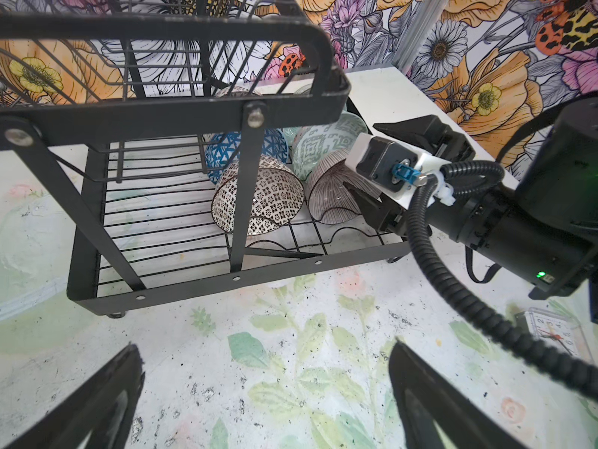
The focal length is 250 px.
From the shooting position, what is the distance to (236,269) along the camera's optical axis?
0.858 ft

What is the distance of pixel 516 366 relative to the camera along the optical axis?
366 millimetres

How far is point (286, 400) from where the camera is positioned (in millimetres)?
275

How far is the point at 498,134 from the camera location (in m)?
0.639

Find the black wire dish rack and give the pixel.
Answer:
[189,283]

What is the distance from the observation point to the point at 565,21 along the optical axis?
50.7 cm

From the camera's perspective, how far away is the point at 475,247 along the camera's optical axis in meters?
0.241

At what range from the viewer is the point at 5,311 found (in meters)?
0.237

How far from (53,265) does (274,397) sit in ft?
0.976

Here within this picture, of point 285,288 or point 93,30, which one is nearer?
point 93,30

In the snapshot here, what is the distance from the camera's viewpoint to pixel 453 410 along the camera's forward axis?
74 mm

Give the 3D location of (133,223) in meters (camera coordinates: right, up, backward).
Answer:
(-0.225, 0.001, -0.316)

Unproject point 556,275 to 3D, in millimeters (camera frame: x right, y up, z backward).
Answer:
(180, -33, -206)

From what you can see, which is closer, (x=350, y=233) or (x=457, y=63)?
(x=350, y=233)

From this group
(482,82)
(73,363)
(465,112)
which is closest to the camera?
(73,363)

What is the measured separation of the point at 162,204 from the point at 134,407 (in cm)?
30.4

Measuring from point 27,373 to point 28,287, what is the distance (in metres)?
0.089
